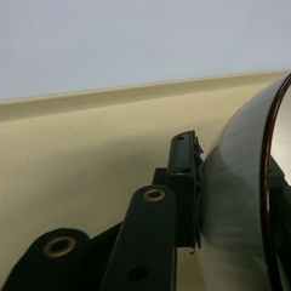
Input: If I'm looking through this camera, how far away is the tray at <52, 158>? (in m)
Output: 0.166
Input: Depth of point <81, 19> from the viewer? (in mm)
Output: 232
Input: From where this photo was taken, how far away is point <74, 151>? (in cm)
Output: 17.2
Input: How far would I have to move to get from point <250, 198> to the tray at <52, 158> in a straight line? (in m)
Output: 0.126
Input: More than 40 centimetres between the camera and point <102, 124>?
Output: no
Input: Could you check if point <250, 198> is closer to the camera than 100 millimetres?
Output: yes
